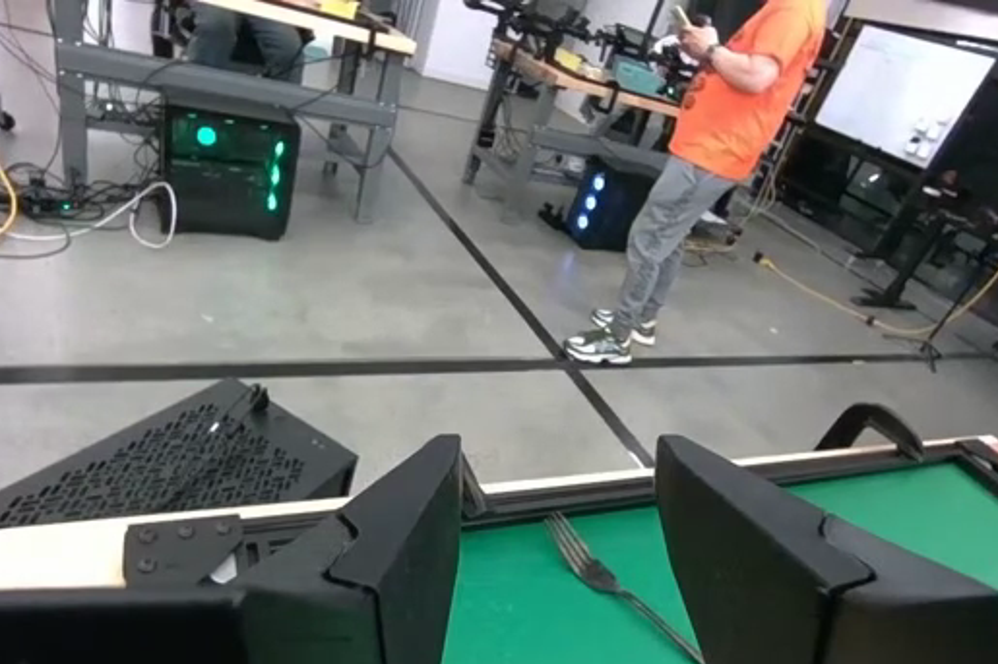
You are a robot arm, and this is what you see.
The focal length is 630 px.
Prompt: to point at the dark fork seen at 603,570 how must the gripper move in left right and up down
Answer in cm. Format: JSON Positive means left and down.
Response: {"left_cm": -6.3, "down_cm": 25.0}

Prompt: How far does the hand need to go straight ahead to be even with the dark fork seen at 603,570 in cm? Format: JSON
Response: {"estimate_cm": 28.2}

